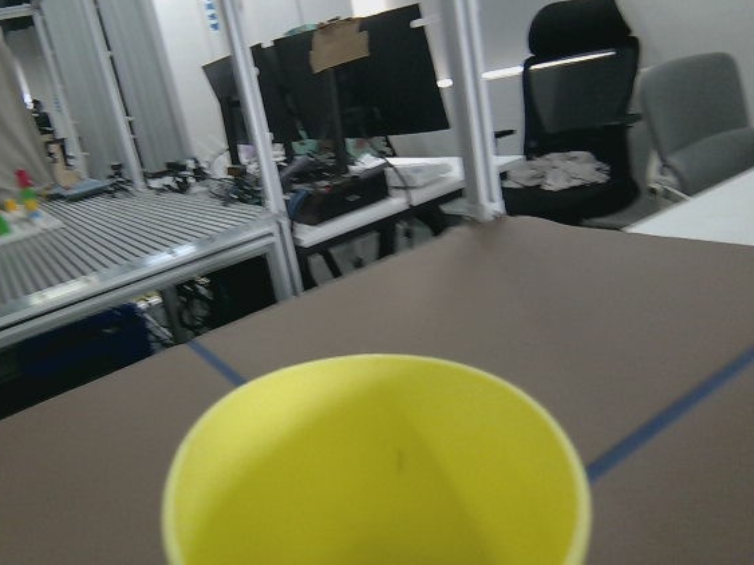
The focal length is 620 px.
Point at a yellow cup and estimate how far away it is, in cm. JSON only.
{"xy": [356, 458], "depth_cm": 13.9}
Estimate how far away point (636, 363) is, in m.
0.432
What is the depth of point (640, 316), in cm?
49.1
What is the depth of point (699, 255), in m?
0.568
